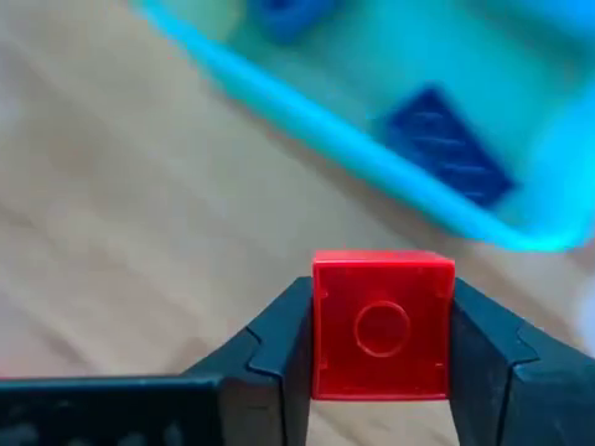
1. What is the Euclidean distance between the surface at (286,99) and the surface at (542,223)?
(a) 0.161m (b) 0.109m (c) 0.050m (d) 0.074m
(b) 0.109m
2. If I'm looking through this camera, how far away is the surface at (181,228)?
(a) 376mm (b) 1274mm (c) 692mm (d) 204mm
(d) 204mm
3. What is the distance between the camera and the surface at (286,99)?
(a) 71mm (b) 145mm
(b) 145mm
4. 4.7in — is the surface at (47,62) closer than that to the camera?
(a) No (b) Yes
(a) No
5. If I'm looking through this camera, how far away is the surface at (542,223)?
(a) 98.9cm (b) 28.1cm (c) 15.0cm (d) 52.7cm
(c) 15.0cm
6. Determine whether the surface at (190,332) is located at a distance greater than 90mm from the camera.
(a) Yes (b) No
(a) Yes
